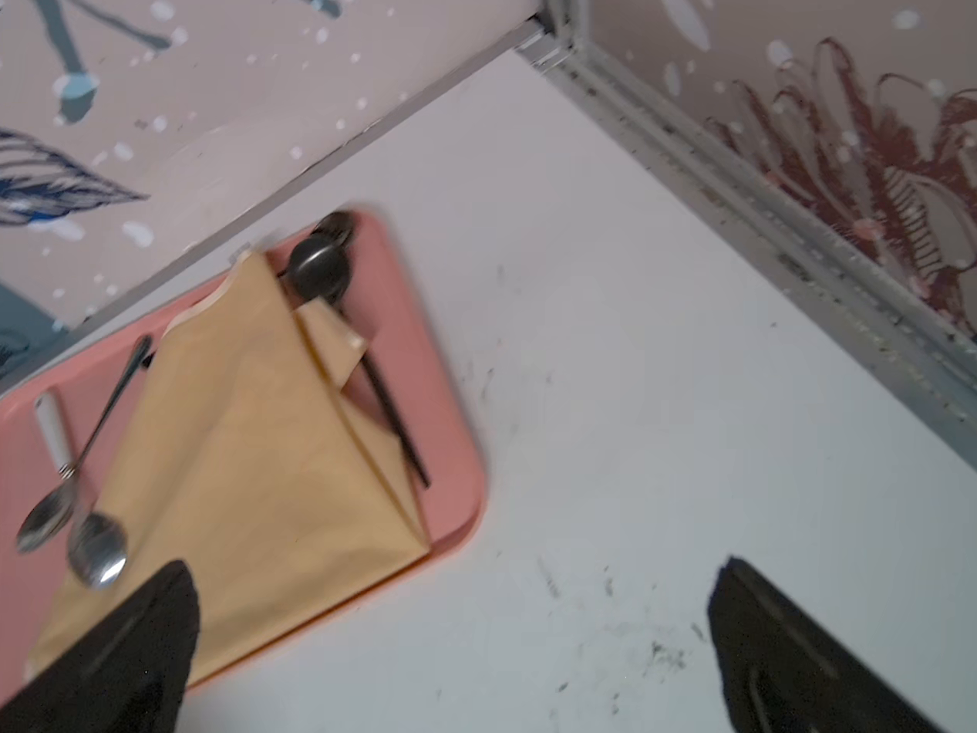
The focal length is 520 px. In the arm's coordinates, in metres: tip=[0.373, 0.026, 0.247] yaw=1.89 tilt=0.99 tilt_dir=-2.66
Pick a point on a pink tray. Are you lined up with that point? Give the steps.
Pink tray: pixel (426, 343)
Where the gripper would land if lowered straight down: (548, 599)
Offset right in the picture ≈ -0.069 m
Offset up in the picture ≈ 0.144 m
Picture right, in the arm's axes = (cos(yaw), sin(yaw)) = (cos(1.89), sin(1.89)) = (-0.314, 0.949)
Picture up, in the arm's axes = (-sin(yaw), cos(yaw)) = (-0.949, -0.314)
Move = offset right · picture right + offset up · picture up = -0.069 · (-0.314, 0.949) + 0.144 · (-0.949, -0.314) = (-0.115, -0.111) m
Target = tip + move = (0.373, 0.026) + (-0.115, -0.111) = (0.258, -0.085) m
Distance to move = √((-0.115)² + (-0.111)²) = 0.160 m
Lined up (within 0.02 m)? 0.160 ≥ 0.02, so no
